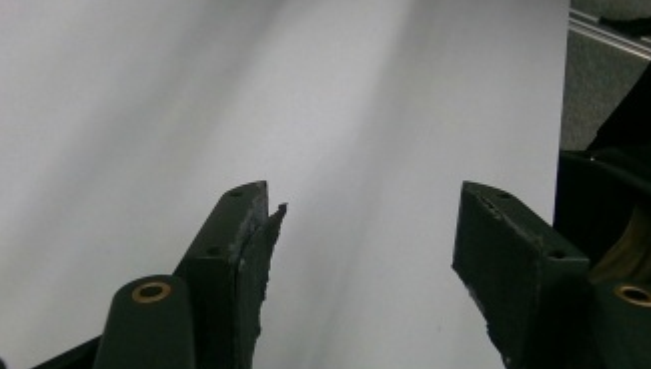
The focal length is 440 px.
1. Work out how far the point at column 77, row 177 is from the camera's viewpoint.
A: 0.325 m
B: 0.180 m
B
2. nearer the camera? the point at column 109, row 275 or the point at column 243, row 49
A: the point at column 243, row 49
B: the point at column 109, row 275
B
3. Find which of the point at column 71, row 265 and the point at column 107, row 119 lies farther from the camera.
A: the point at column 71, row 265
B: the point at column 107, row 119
B
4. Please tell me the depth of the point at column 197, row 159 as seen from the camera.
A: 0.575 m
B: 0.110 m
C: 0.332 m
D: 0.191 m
D
